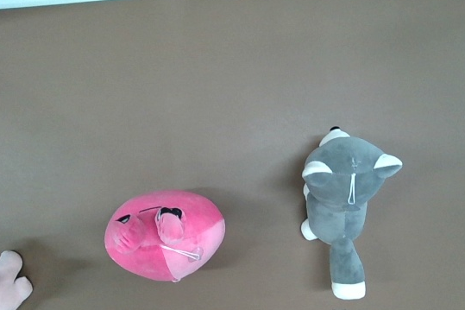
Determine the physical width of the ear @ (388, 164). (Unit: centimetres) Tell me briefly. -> About 3.3 cm across.
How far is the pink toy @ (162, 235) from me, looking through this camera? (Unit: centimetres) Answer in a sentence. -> It's about 43.5 cm away.
